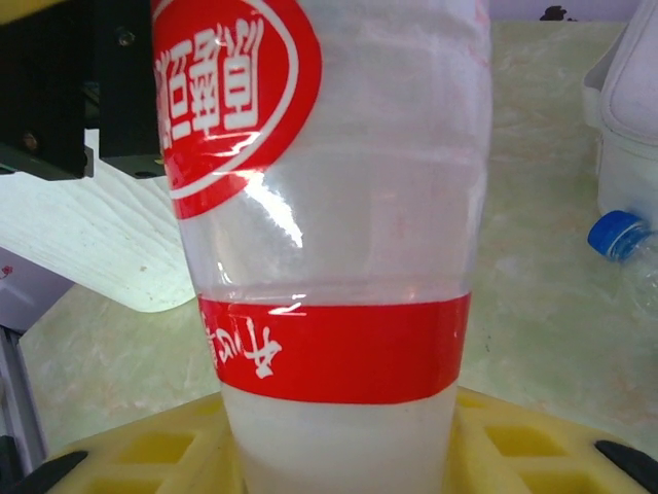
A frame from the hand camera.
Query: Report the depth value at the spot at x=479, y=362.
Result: 0.279 m
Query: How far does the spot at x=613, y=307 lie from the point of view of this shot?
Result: 0.264 m
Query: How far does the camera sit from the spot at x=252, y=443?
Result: 0.062 m
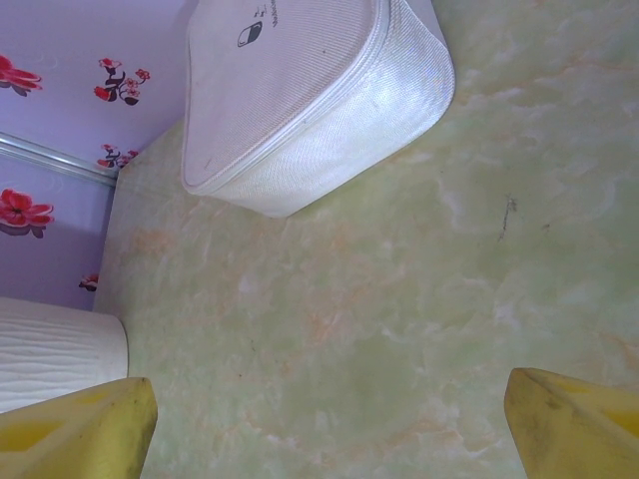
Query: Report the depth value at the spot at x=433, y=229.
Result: 0.267 m
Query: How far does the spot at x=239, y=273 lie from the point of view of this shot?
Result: 0.415 m
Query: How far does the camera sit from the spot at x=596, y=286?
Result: 0.195 m
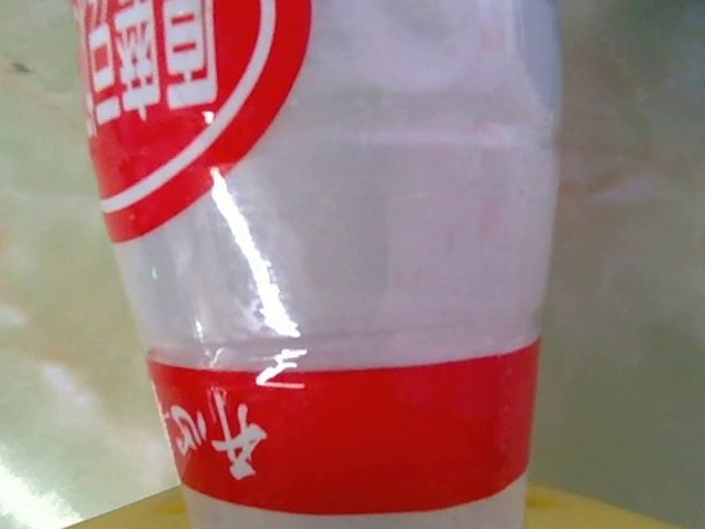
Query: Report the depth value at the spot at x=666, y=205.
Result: 0.114 m
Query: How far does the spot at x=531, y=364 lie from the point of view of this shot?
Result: 0.064 m
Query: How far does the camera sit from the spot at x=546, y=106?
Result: 0.062 m
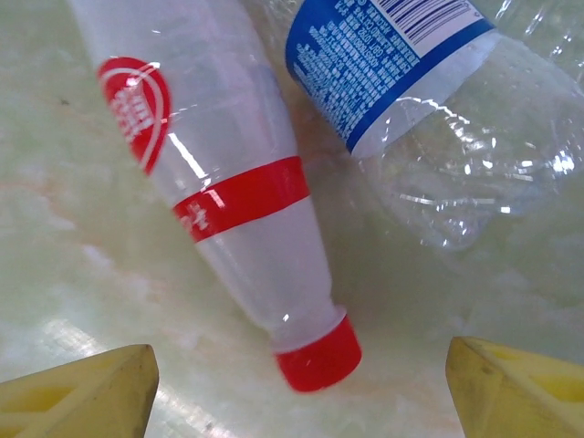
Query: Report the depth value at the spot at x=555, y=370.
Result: 0.070 m
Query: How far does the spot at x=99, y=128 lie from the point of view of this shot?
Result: 0.156 m
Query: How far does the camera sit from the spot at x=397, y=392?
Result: 0.141 m
